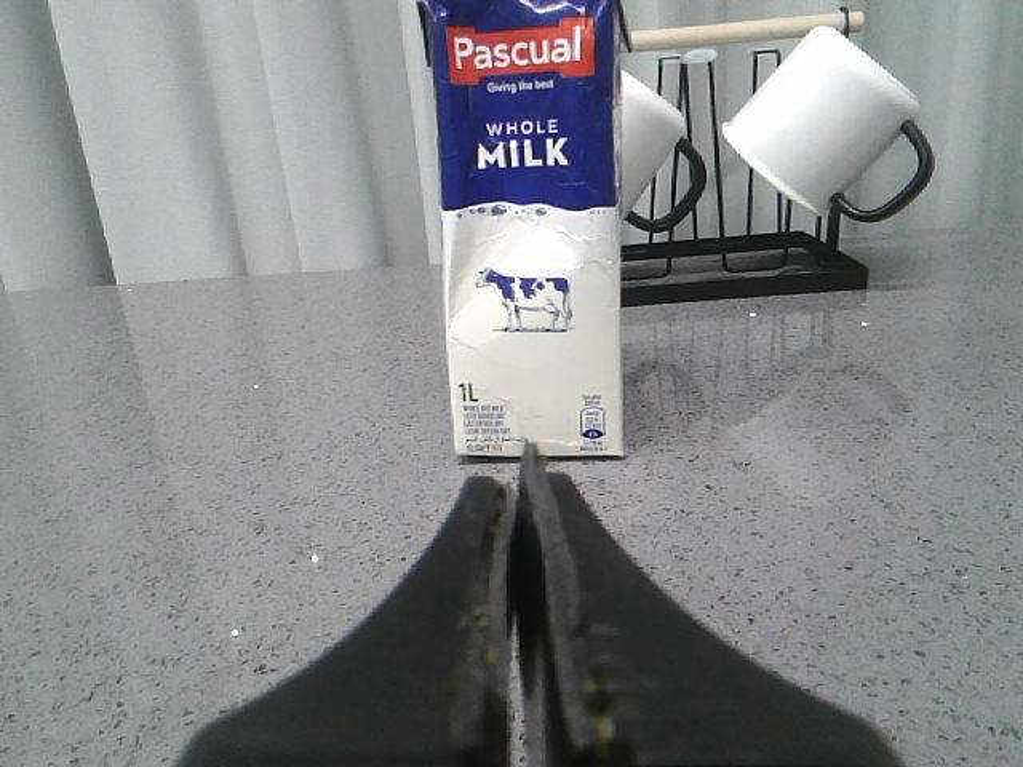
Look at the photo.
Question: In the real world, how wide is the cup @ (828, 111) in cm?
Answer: 11.9 centimetres

